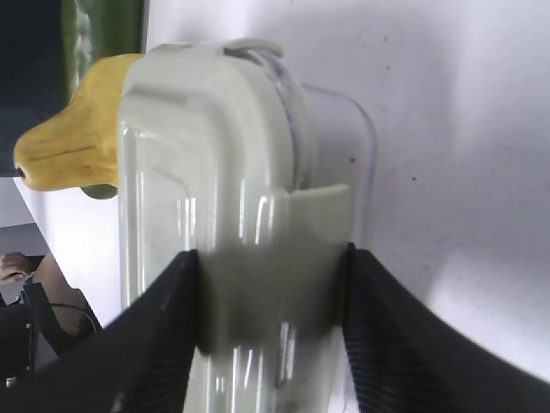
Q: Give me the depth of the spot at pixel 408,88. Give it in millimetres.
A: Somewhere near 131 millimetres.
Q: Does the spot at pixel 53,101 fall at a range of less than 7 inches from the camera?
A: no
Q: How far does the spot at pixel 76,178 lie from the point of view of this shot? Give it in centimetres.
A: It's roughly 18.9 centimetres from the lens.
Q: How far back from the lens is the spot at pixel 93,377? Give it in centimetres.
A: 6.4 centimetres or so.
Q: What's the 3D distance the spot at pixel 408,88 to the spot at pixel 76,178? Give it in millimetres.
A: Close to 145 millimetres.
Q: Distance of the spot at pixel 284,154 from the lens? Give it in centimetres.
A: It's about 9.6 centimetres away.
